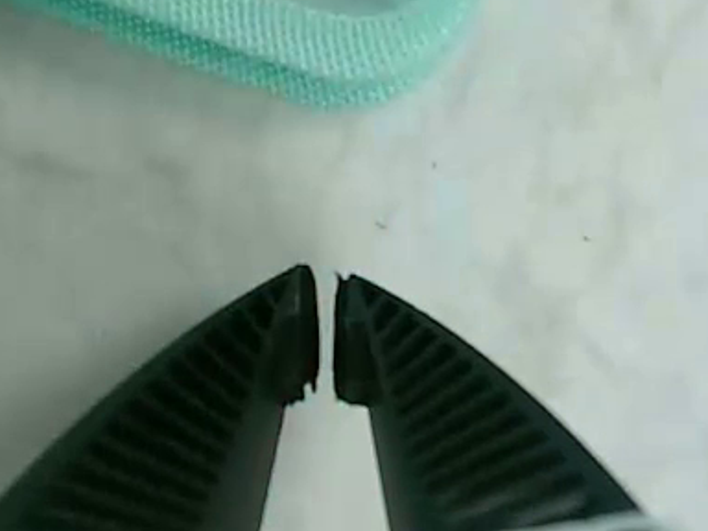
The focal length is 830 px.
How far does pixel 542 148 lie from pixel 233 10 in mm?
70

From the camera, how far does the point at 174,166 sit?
161 mm

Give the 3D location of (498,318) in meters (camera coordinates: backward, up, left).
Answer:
(-0.169, -0.011, -0.030)

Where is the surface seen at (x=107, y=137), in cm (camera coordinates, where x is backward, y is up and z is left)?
(-15.9, 2.4, 4.7)

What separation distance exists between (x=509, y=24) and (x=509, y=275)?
0.174ft

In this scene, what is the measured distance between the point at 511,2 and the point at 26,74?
98 millimetres

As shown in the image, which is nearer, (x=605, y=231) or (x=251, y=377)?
(x=251, y=377)

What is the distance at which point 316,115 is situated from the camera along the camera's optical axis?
16.4cm

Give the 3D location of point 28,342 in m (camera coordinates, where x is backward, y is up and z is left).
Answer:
(-0.157, -0.014, 0.059)

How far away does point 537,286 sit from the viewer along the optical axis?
171 mm

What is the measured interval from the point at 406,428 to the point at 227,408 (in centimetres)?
2.4

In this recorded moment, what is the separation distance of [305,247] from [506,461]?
7.5 centimetres

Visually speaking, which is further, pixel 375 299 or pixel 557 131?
pixel 557 131

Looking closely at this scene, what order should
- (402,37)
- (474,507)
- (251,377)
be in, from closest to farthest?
(474,507), (251,377), (402,37)

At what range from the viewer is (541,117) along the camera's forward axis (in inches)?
6.76

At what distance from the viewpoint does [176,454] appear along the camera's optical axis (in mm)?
103

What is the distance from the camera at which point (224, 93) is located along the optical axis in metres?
0.162

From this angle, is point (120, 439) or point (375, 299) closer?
point (120, 439)

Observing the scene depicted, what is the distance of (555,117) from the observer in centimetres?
17.2

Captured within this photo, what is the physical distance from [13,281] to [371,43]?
0.079m

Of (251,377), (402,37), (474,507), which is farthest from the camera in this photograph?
(402,37)

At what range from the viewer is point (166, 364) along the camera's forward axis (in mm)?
116

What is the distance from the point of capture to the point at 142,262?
0.159 meters
